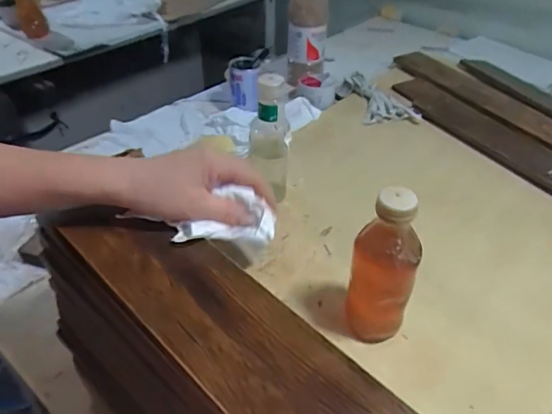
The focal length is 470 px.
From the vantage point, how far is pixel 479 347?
22.19 inches

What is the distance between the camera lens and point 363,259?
0.50 metres

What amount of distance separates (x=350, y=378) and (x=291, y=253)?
1.191 feet

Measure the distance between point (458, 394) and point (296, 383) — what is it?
30.6 cm

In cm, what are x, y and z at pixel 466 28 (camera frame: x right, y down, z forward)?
(52.5, -49.0, 128.3)

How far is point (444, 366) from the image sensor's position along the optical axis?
0.54 metres

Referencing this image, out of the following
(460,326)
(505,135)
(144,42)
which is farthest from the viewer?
(144,42)

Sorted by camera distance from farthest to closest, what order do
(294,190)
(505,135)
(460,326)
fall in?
(505,135) > (294,190) > (460,326)

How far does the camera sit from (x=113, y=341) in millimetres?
406

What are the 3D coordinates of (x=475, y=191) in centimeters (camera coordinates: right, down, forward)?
(34.2, -2.7, 79.9)

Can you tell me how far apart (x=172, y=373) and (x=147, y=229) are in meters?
0.13

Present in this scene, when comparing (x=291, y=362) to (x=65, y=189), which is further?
(x=65, y=189)

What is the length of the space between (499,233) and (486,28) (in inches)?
29.42

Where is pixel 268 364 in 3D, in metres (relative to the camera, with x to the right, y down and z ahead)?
(-0.005, 0.104, 0.310)

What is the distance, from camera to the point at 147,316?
0.34 metres

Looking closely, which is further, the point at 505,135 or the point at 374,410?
the point at 505,135

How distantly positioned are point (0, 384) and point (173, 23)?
1.11 m

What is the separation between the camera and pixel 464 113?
96.6 cm

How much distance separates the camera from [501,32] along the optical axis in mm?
1229

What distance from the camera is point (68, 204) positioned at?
38.5 cm

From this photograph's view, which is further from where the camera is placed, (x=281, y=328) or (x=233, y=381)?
(x=281, y=328)

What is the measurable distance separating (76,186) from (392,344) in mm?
399

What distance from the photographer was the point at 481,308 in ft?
1.98
